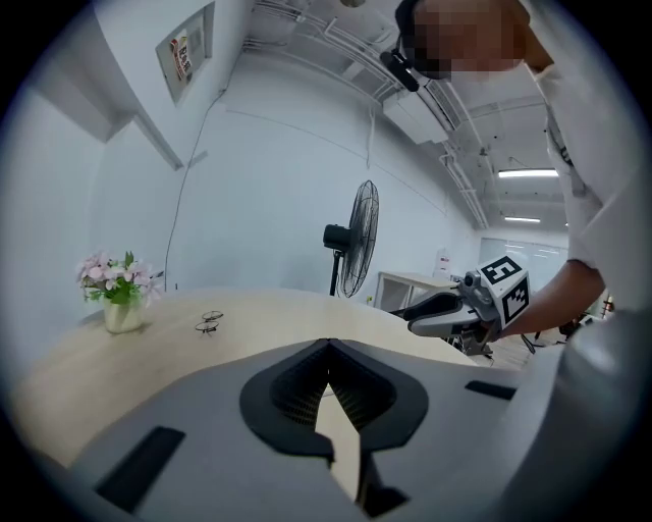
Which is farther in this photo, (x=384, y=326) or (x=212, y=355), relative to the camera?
(x=384, y=326)

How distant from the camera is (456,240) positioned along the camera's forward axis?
11.003ft

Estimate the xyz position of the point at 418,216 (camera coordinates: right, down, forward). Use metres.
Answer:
(1.577, -0.749, 2.357)

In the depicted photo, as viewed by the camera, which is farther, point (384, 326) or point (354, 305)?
point (354, 305)

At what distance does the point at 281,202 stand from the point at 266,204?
0.468 ft

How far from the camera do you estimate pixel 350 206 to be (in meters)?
1.699

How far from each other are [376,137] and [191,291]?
2.503 meters

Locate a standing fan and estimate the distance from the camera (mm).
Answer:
(357,240), 1011 mm

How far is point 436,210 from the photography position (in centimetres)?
264.9

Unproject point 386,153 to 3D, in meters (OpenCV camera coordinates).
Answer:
(0.853, -1.512, 1.836)

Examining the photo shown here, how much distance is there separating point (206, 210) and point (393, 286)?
251.3 cm

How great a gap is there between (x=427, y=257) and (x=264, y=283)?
2.886m

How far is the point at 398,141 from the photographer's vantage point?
1909 millimetres

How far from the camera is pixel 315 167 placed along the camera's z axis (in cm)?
143.3

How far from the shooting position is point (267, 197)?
1.277 metres

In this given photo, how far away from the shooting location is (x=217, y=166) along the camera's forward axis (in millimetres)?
1020

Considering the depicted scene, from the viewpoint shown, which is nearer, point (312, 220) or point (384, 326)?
point (384, 326)

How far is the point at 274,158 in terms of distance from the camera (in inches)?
48.68
